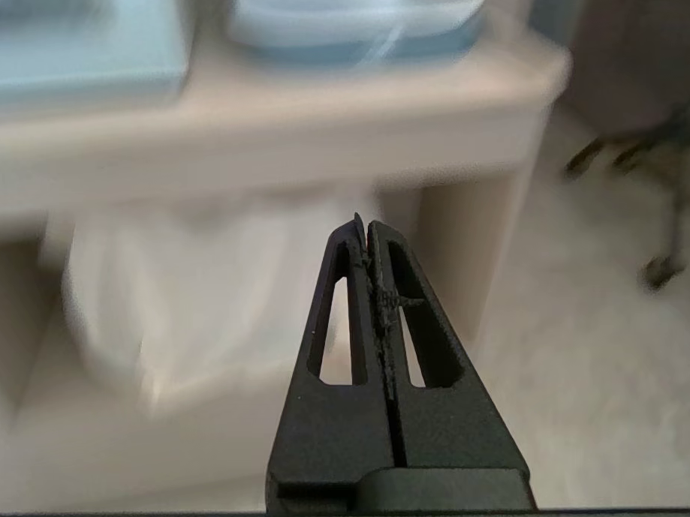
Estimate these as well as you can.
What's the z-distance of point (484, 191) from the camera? 30.8 inches or so.
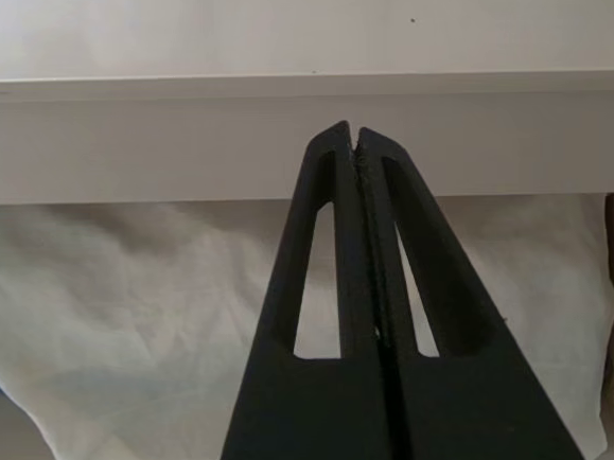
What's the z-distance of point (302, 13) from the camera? 17.0 inches or so.
